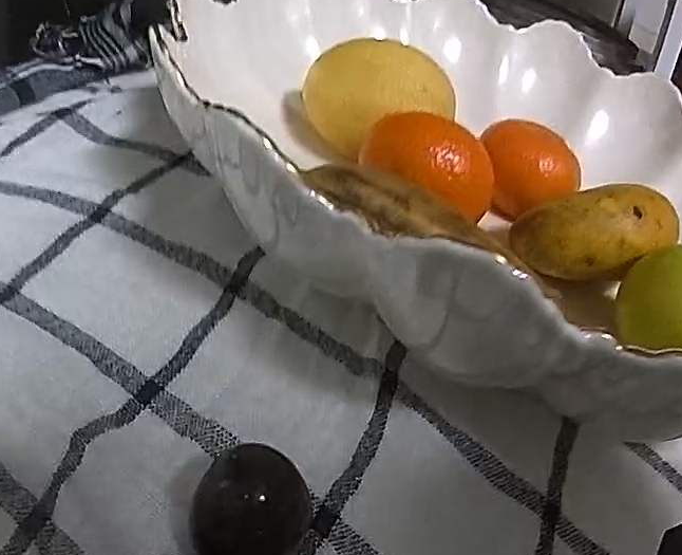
- Depth to the spot at pixel column 562, row 406, please.
A: 296 millimetres B: 94 millimetres C: 167 millimetres
- C
- Which of the spot at pixel column 471, row 310 and the spot at pixel column 215, row 195 is at the front, depth-wise?
A: the spot at pixel column 215, row 195 B: the spot at pixel column 471, row 310
- B
- What's the straight distance from the spot at pixel column 48, row 65 over to the spot at pixel column 473, row 263?
A: 127 millimetres B: 28 millimetres C: 269 millimetres D: 60 millimetres
- C
- Need depth of the spot at pixel column 48, row 65 from the camera.
A: 303 millimetres B: 891 millimetres C: 177 millimetres D: 519 millimetres
- A
- how far is the spot at pixel column 215, row 195 from the spot at pixel column 562, row 406 in real life
A: 717 millimetres B: 149 millimetres C: 327 millimetres D: 1574 millimetres
- B
- Between the spot at pixel column 402, row 491 and the spot at pixel column 471, row 310, what's the distance?
A: 56 millimetres B: 25 millimetres
- A
- What is the distance between the camera and the spot at pixel column 402, row 491?
A: 163 millimetres B: 308 millimetres C: 582 millimetres
- A
